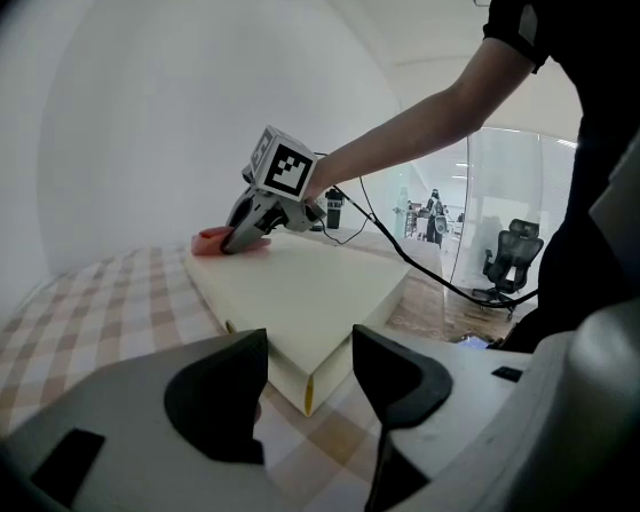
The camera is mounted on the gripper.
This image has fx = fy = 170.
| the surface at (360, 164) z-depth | 0.23 m |
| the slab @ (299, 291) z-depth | 0.14 m |
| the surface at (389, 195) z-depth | 1.87 m |
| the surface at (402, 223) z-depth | 2.44 m |
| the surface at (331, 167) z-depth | 0.24 m |
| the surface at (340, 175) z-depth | 0.25 m |
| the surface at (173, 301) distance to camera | 0.21 m |
